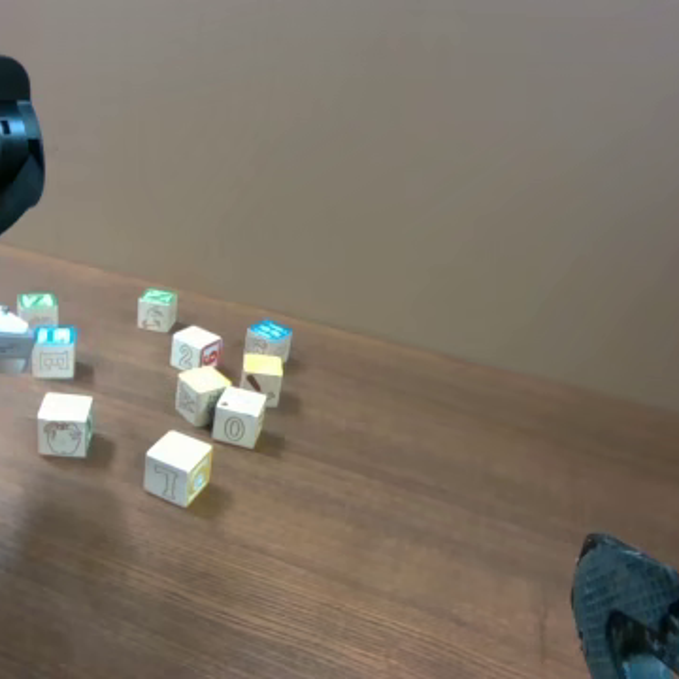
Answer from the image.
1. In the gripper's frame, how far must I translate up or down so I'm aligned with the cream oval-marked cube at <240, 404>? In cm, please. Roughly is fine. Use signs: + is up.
-15
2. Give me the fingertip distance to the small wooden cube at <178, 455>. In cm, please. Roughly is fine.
28
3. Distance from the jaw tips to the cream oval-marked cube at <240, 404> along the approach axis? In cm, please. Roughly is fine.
29
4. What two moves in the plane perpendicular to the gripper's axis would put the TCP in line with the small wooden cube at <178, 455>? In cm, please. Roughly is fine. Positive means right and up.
(-6, -14)
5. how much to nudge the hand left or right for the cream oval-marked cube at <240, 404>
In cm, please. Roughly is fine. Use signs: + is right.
-3
